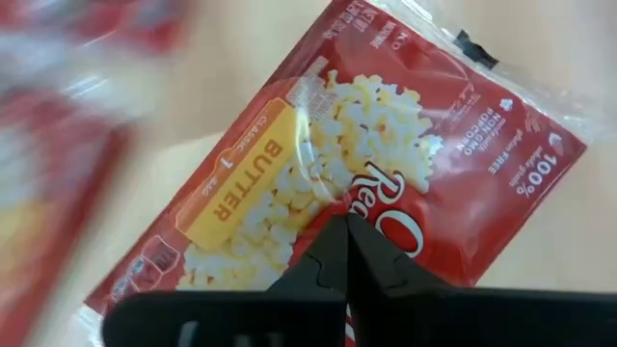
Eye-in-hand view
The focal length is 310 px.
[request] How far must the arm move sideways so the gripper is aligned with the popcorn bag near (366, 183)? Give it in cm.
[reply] 0.8 right
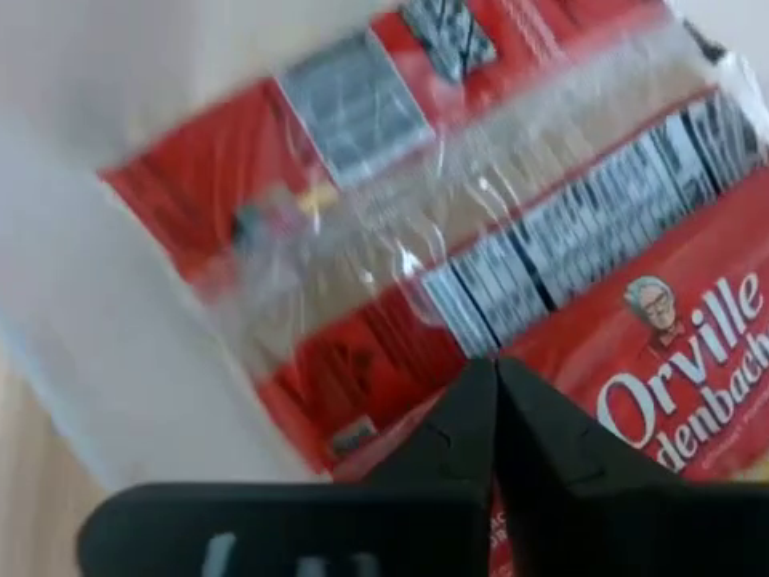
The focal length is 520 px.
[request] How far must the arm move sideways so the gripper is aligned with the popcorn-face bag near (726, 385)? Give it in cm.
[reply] 5.7 right
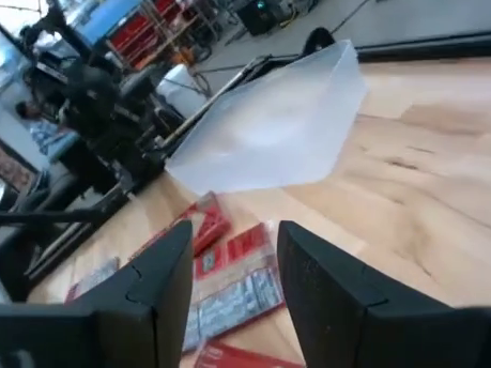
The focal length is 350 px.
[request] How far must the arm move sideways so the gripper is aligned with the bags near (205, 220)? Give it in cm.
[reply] 0.6 left
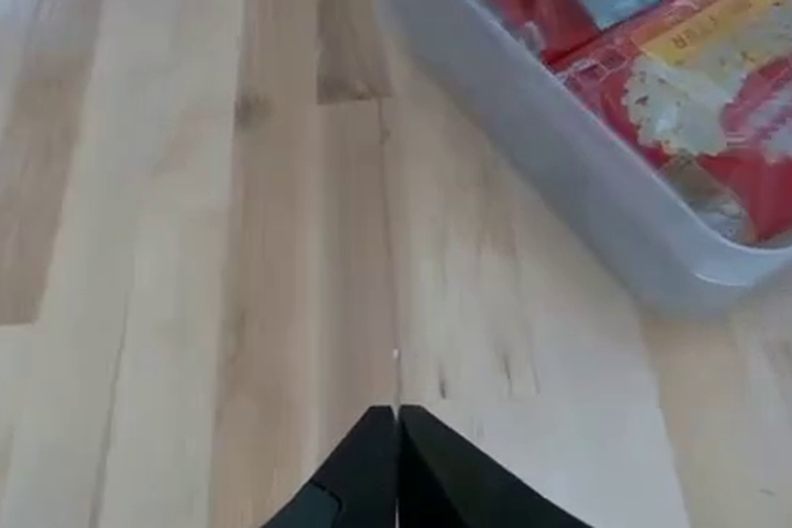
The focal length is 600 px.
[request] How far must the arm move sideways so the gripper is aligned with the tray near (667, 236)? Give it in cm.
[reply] 10.3 right
